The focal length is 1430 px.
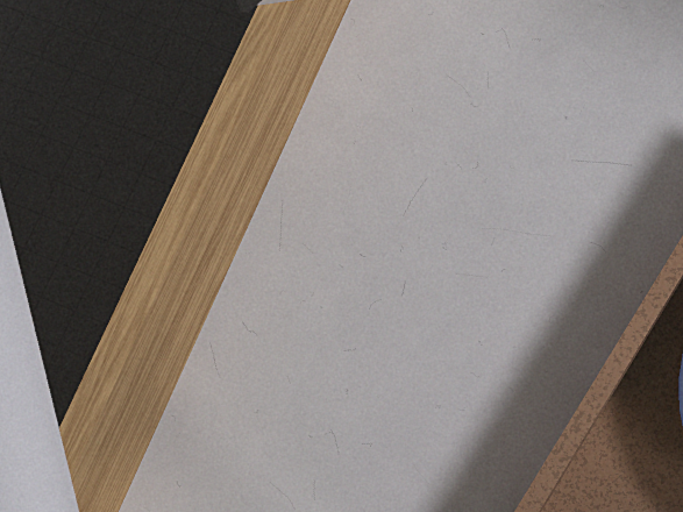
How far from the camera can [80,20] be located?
2.121m

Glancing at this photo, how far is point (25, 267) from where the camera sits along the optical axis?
2.033 metres

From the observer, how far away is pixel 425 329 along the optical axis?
3.307ft

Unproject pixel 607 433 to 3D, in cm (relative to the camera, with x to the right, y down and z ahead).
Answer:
(18.1, 12.1, 97.4)

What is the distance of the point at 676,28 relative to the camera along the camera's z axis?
41.17 inches

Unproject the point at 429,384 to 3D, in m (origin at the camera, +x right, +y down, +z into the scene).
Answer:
(0.062, 0.089, 0.998)

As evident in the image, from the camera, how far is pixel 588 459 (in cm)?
97.1

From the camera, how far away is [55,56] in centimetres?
211.0

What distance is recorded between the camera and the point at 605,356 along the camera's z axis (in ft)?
3.250

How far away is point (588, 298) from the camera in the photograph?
1002 millimetres

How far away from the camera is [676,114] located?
1029mm
